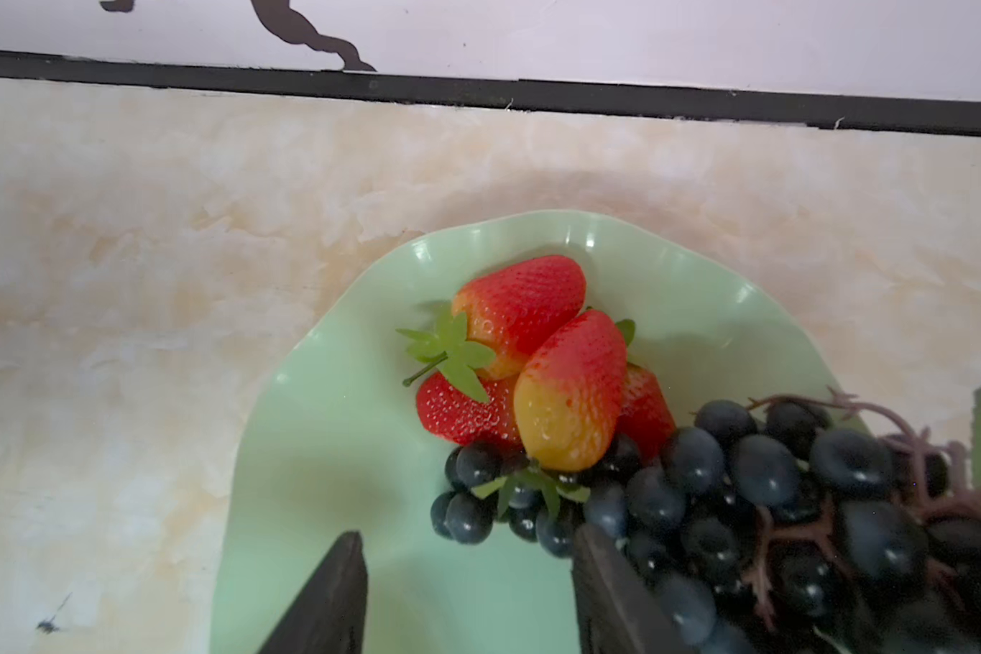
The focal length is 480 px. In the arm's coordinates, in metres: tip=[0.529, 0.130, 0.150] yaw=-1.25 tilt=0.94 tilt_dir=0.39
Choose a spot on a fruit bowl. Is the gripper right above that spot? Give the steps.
Fruit bowl: at (470, 647)
Where the gripper would land: (493, 546)
Gap right in the image ≈ -0.010 m
Gap up in the image ≈ -0.034 m
Image right, in the arm's axes = (cos(yaw), sin(yaw)) = (cos(-1.25), sin(-1.25)) = (0.315, -0.949)
Image up, in the arm's axes = (-sin(yaw), cos(yaw)) = (0.949, 0.315)
Move = gap right × image right + gap up × image up = -0.010 × (0.315, -0.949) + (-0.034) × (0.949, 0.315) = (-0.035, -0.001) m
Target = tip + move = (0.529, 0.130) + (-0.035, -0.001) = (0.494, 0.129) m
Distance to move = √((-0.035)² + (-0.001)²) = 0.035 m
Lined up (within 0.02 m)? 0.035 ≥ 0.02, so no
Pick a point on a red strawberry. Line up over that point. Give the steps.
Red strawberry: at (518, 303)
Where the gripper would land: (493, 546)
Gap right in the image ≈ 0.015 m
Gap up in the image ≈ 0.076 m
Image right, in the arm's axes = (cos(yaw), sin(yaw)) = (cos(-1.25), sin(-1.25)) = (0.315, -0.949)
Image up, in the arm's axes = (-sin(yaw), cos(yaw)) = (0.949, 0.315)
Move = gap right × image right + gap up × image up = 0.015 × (0.315, -0.949) + 0.076 × (0.949, 0.315) = (0.077, 0.010) m
Target = tip + move = (0.529, 0.130) + (0.077, 0.010) = (0.606, 0.140) m
Distance to move = √(0.077² + 0.010²) = 0.078 m
Lined up to begin with (within 0.02 m)? 0.078 ≥ 0.02, so no
